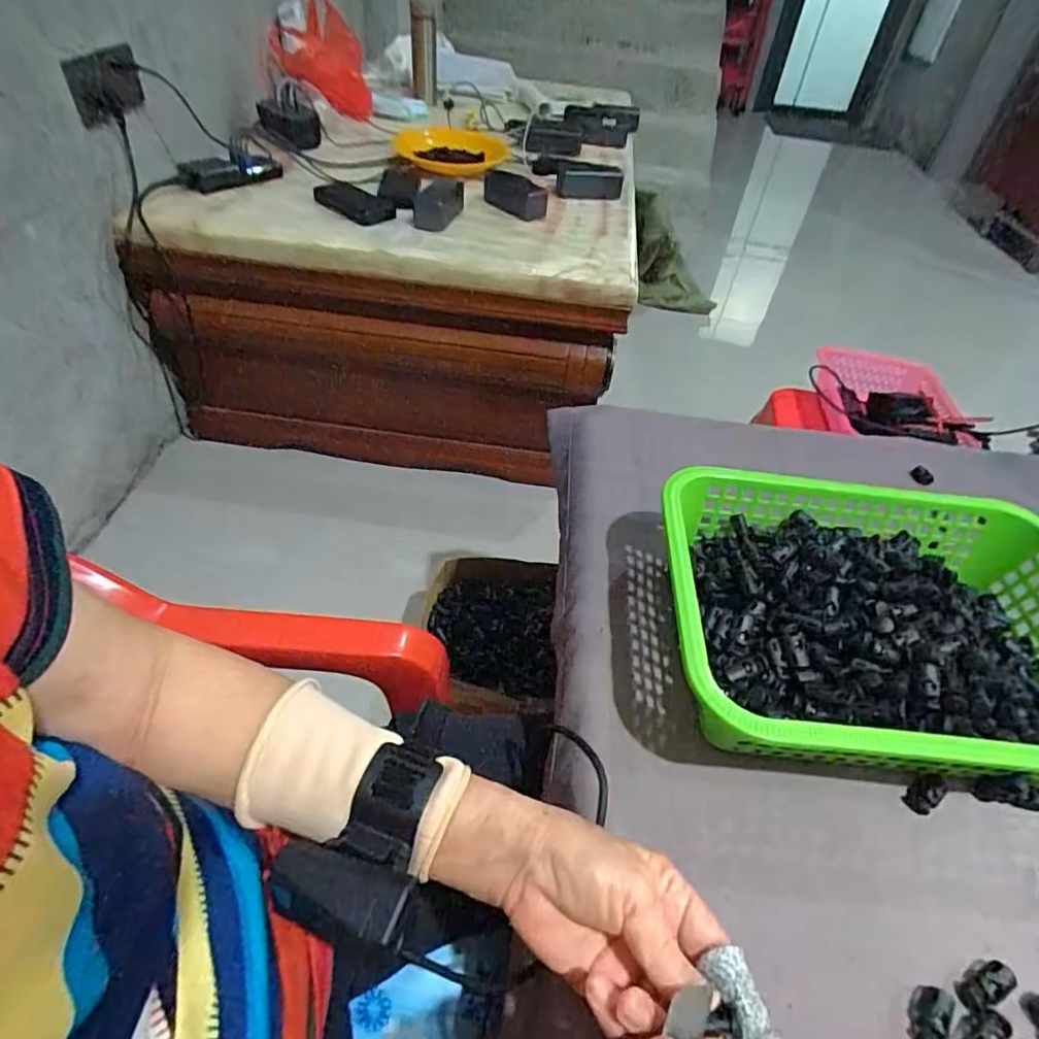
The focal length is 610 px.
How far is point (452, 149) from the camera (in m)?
1.20
